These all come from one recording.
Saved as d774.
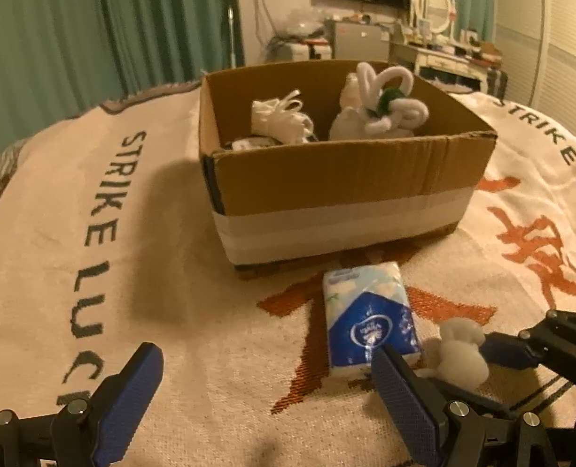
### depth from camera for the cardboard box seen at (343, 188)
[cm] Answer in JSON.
{"answer_cm": 16.8}

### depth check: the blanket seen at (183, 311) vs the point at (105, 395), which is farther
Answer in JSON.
{"answer": "blanket seen at (183, 311)"}

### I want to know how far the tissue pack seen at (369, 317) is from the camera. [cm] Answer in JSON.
{"answer_cm": 15.9}

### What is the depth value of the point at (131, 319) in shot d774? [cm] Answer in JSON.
{"answer_cm": 19.5}

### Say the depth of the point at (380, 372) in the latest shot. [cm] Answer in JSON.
{"answer_cm": 10.2}

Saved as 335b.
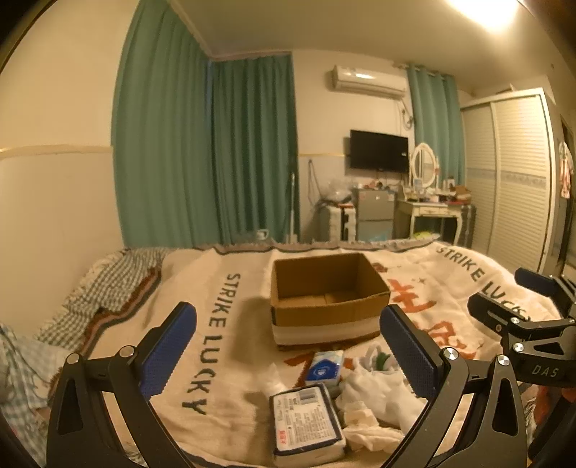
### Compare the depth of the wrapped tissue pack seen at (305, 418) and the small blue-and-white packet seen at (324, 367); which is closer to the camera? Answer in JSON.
{"answer": "wrapped tissue pack"}

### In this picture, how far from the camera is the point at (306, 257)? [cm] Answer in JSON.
{"answer_cm": 52.1}

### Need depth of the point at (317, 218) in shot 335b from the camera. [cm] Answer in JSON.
{"answer_cm": 240.9}

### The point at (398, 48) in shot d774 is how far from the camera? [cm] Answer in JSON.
{"answer_cm": 174.4}

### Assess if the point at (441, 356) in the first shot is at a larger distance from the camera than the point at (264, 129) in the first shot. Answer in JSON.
{"answer": false}

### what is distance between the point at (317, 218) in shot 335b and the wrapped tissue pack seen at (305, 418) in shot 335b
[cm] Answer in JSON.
{"answer_cm": 227.7}

